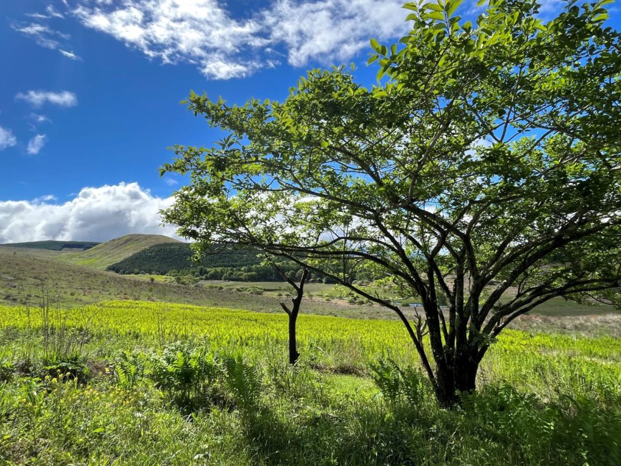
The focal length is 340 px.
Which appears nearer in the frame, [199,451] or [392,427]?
[199,451]

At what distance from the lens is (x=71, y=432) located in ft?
11.7

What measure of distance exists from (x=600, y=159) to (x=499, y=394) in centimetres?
354

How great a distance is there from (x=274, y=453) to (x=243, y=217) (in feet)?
12.7

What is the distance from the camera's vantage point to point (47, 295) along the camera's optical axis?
704 cm

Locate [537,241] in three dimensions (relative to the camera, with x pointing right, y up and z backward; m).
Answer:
(3.35, -0.13, -4.97)

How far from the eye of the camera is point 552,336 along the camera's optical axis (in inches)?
723

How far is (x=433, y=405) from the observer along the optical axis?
5.76m

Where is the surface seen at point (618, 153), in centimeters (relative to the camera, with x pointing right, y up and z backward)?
(404, 104, -441)

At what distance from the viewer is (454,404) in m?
5.52

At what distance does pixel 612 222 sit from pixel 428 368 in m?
3.44

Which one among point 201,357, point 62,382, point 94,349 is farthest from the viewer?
point 94,349

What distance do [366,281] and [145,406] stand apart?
5515 millimetres

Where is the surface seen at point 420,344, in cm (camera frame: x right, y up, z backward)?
(205, -207, -626)

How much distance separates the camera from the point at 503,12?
128 inches

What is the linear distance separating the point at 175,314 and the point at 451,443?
24.1 meters

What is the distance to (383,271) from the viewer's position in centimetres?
727

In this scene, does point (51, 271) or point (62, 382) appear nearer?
point (62, 382)

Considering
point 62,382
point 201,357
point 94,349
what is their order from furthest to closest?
point 94,349 → point 201,357 → point 62,382

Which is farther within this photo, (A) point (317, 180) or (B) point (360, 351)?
(B) point (360, 351)

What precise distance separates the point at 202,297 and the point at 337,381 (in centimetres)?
3980

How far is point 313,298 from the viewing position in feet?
200

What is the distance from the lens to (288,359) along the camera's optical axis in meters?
10.1
